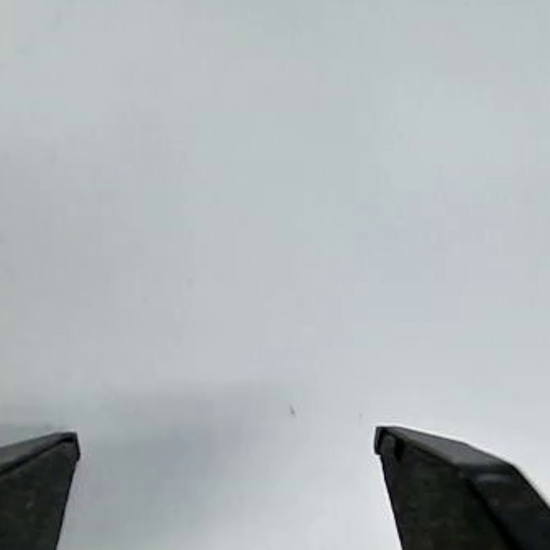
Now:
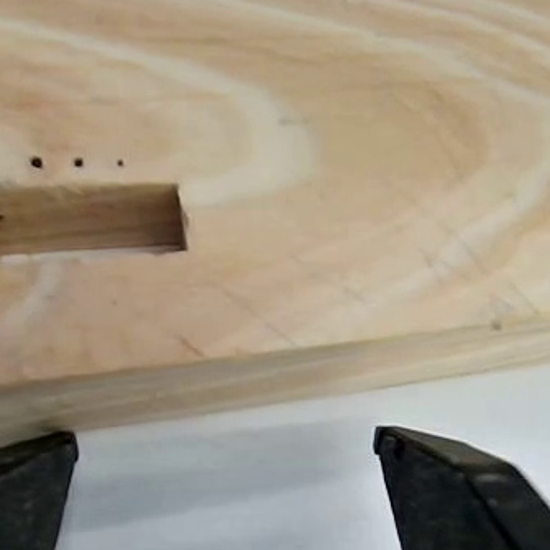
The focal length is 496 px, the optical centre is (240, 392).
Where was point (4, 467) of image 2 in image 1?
on the gripper
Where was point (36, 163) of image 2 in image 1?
out of view
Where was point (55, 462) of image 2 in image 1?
on the gripper
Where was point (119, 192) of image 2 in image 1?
out of view
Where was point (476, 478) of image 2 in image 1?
on the gripper
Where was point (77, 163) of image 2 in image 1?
out of view
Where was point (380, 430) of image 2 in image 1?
on the gripper
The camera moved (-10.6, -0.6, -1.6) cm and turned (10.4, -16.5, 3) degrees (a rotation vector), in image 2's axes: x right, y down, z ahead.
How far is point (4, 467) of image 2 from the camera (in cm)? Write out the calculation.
Same point in image 1: it moves with the camera, so can't triangulate
Depth by eye ≈ 7.2 cm
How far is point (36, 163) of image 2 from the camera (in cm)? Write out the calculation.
Same point in image 1: out of view, so can't triangulate
Depth by eye ≈ 8.7 cm
